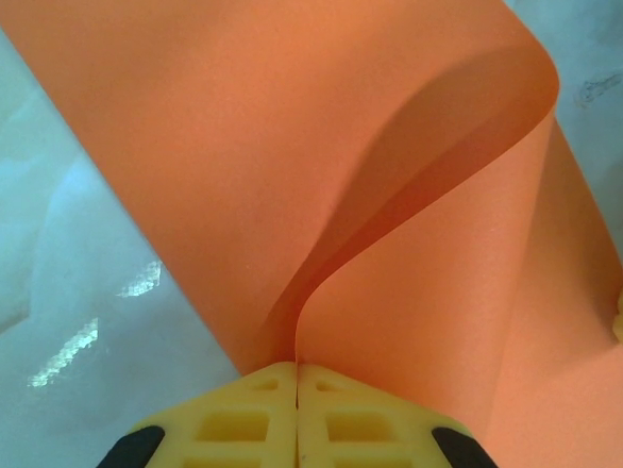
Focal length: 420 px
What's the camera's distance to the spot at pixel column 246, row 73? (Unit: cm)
8.6 centimeters
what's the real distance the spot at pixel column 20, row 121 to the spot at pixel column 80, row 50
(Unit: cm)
1.8 centimeters
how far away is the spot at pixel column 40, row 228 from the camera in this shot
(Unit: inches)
3.2 inches
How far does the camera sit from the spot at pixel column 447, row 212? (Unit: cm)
9.6 centimeters
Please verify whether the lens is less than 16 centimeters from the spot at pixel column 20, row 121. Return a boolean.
true
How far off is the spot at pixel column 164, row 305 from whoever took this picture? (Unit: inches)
3.5 inches
